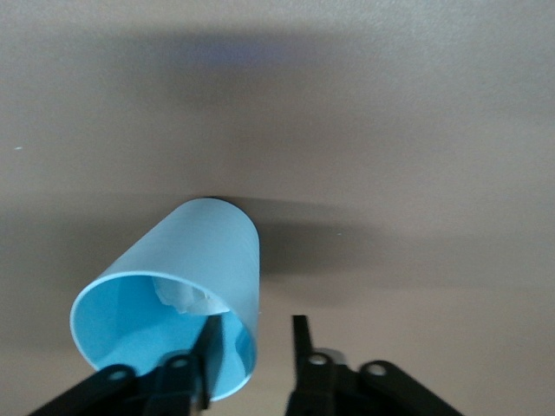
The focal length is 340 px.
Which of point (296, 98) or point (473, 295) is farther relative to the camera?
point (473, 295)

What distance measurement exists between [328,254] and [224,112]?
3.96 inches

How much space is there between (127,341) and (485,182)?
0.642 ft

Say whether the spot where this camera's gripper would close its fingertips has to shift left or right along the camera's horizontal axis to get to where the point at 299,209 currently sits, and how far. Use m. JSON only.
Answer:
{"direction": "right", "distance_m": 0.022}

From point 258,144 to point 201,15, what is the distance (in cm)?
6.3

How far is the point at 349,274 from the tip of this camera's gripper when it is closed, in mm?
72

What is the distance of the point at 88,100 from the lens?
0.171m

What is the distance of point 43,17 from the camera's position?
0.154 meters

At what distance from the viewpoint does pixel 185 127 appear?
0.567 feet

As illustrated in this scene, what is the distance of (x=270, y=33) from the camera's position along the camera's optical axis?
0.488ft

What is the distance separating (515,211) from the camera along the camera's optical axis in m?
0.178

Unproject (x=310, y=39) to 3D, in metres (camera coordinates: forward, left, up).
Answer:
(0.149, -0.014, 0.076)

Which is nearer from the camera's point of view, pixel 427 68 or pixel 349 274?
pixel 427 68

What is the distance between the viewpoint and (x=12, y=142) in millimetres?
186

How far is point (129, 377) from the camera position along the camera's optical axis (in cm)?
10.8

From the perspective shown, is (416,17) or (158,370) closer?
(158,370)

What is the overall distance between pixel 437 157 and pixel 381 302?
10.0cm

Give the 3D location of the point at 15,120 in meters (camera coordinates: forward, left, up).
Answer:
(0.180, 0.143, 0.048)

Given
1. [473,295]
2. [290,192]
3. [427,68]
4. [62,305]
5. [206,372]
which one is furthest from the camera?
[62,305]

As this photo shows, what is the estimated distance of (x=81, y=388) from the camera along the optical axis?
0.330 ft

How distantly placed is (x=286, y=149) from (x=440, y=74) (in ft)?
0.259

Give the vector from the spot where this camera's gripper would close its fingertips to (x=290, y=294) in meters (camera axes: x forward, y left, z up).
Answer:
(0.056, -0.018, 0.004)

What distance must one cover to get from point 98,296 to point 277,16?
5.75 inches

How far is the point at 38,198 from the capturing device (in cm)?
20.2

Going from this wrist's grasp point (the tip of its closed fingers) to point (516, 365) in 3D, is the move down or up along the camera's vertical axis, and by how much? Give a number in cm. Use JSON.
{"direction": "down", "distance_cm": 4.9}

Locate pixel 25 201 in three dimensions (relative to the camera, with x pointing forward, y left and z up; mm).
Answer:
(204, 156, 5)

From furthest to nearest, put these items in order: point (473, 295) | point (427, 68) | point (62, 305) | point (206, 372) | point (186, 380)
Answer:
point (62, 305) → point (473, 295) → point (427, 68) → point (206, 372) → point (186, 380)
